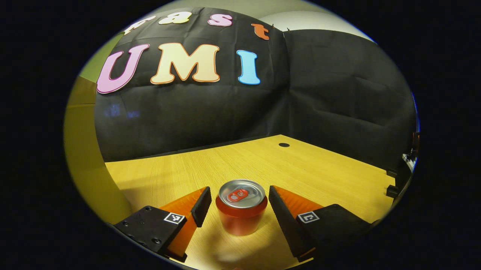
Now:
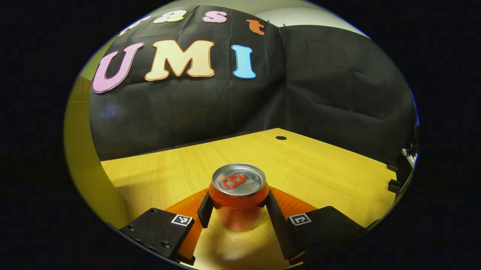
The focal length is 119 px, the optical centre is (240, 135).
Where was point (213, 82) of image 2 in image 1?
[218, 87]
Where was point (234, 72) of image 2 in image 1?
[239, 78]
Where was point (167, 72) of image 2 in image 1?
[172, 76]
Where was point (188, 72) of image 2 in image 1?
[194, 76]
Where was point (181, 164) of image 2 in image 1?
[186, 169]
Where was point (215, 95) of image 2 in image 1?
[220, 101]
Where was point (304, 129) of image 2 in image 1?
[306, 136]
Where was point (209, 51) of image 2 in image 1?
[214, 55]
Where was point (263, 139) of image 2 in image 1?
[266, 145]
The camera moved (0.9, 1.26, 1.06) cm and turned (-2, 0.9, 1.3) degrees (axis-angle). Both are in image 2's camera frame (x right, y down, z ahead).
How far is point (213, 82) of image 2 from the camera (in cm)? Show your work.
In image 1: (218, 87)
Lens distortion: too large to triangulate
Depth by eye: about 53.6 cm
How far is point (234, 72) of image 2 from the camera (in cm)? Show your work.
In image 1: (239, 78)
Lens distortion: too large to triangulate
Depth by eye: about 57.2 cm
